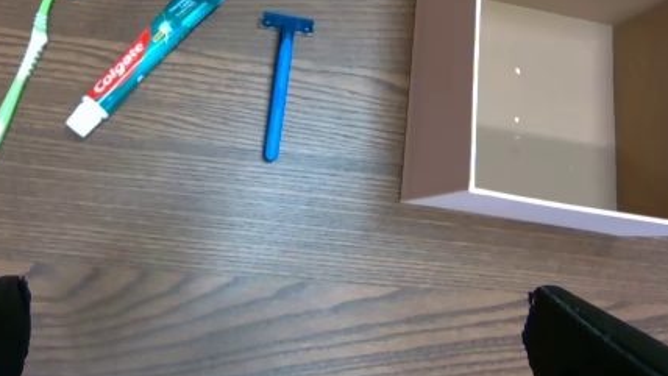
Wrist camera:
<question>Report fingertip-to-box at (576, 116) range. Give it in centimetres. Just the number.</question>
<answer>41.0</answer>
